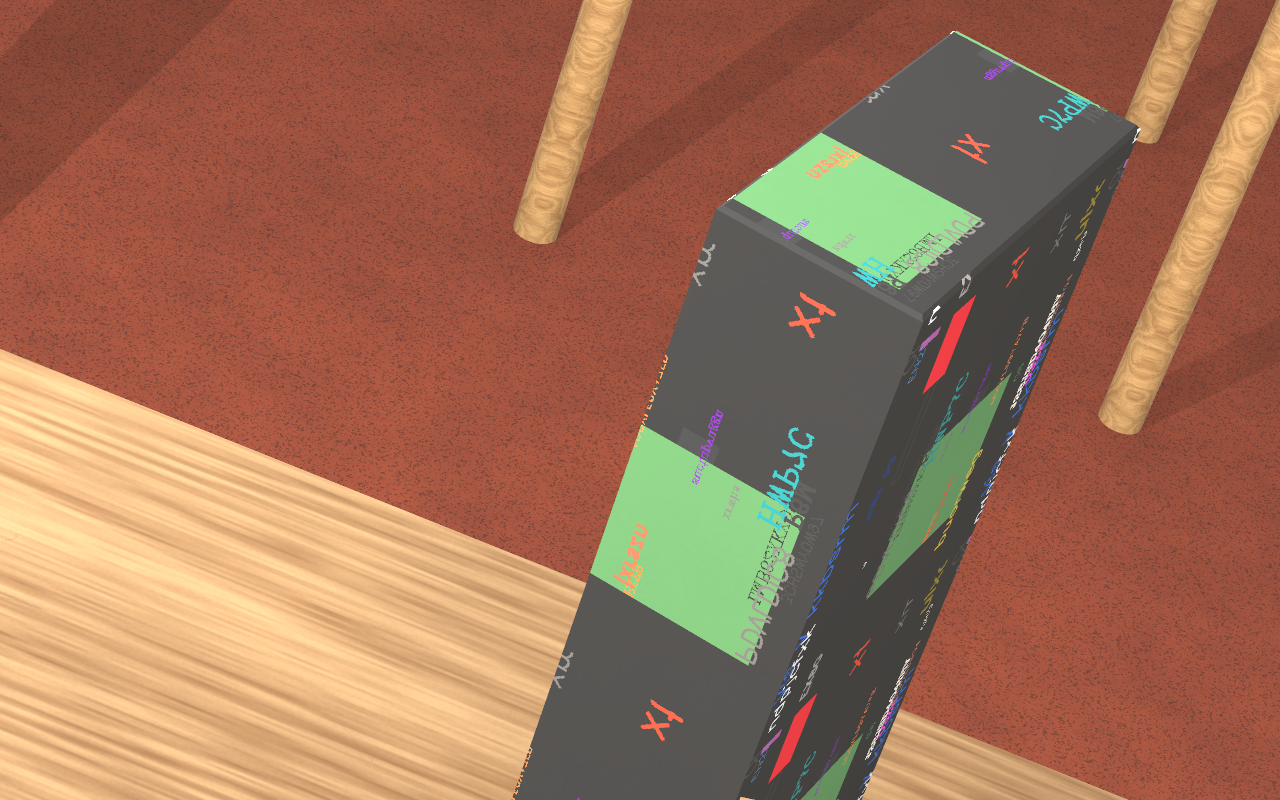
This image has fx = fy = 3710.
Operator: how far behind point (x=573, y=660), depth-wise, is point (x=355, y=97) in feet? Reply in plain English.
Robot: Depth-wise, point (x=355, y=97) exceeds point (x=573, y=660) by 5.6 feet.
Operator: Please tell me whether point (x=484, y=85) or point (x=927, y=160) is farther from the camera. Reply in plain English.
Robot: Seen from the camera, of point (x=484, y=85) and point (x=927, y=160) the further one is point (x=484, y=85).
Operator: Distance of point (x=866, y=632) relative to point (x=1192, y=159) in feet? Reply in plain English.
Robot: The estimated distance from point (x=866, y=632) to point (x=1192, y=159) is 6.5 feet.
